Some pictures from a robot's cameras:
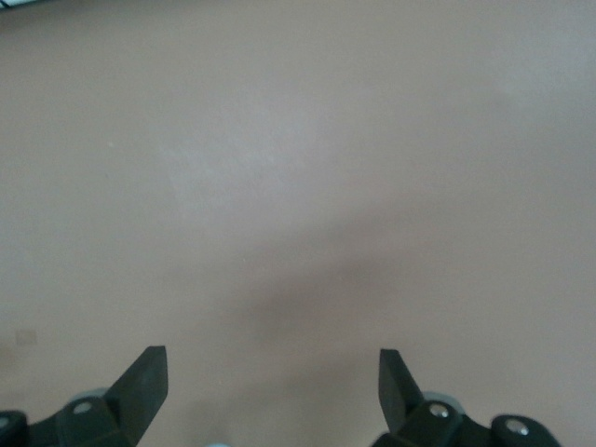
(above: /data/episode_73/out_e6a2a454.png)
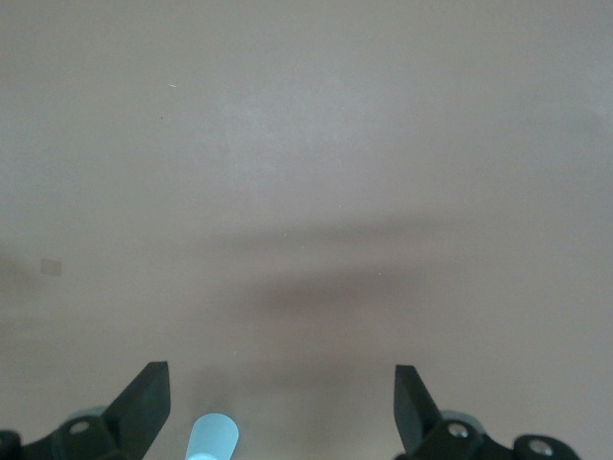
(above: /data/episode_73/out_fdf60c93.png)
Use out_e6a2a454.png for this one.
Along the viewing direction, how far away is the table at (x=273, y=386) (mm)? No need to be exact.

586 mm

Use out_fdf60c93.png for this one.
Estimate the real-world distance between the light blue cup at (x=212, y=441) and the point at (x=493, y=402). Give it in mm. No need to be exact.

452 mm

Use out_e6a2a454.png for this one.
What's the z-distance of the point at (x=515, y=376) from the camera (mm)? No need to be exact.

612 mm

